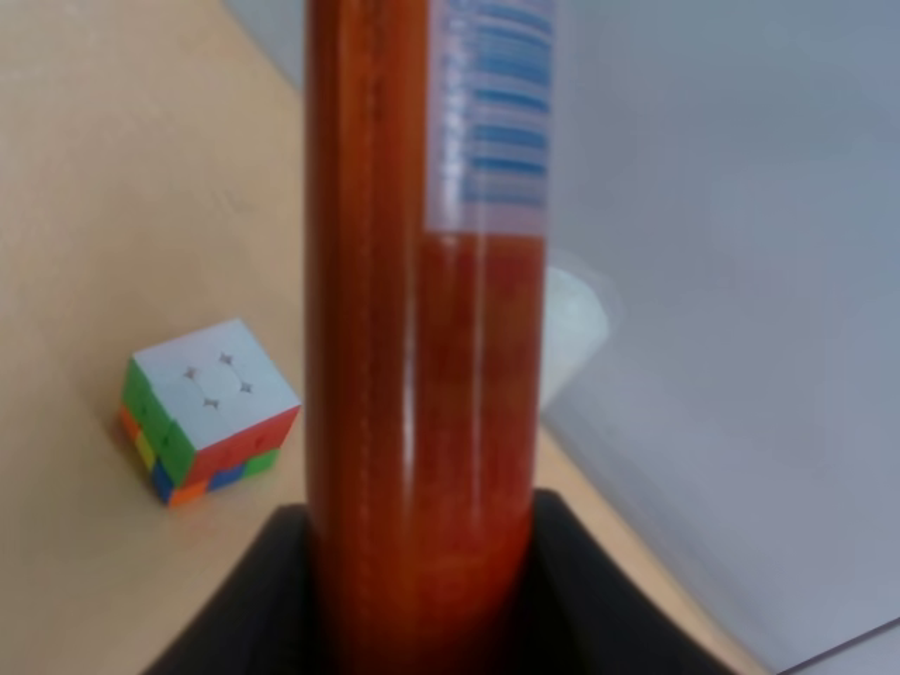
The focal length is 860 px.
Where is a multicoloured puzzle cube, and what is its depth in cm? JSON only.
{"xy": [208, 408], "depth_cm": 37.8}
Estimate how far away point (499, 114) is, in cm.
8.9
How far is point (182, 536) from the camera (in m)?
0.400
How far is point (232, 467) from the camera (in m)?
0.405
